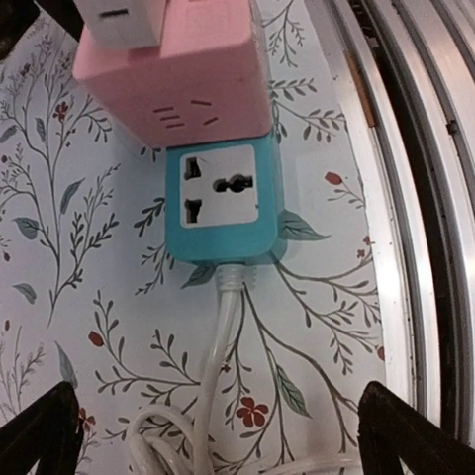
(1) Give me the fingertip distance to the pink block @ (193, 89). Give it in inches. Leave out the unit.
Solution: 3.9
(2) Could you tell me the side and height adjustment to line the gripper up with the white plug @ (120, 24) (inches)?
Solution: left by 1.0, up by 4.2
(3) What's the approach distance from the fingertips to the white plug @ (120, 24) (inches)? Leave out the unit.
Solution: 1.2
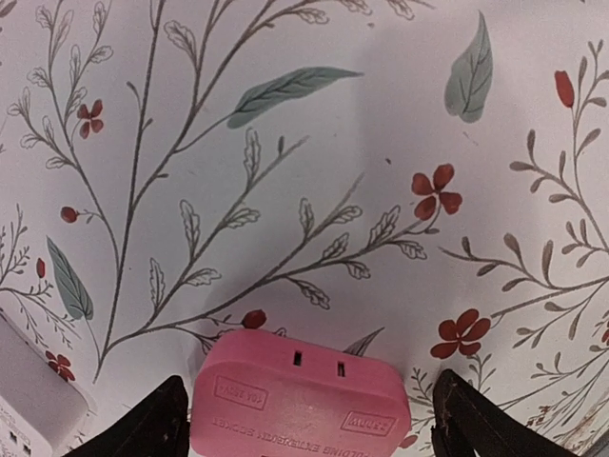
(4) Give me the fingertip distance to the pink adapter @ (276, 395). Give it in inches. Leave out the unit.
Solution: 0.7
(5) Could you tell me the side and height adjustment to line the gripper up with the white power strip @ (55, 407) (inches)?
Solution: left by 4.3, down by 1.0
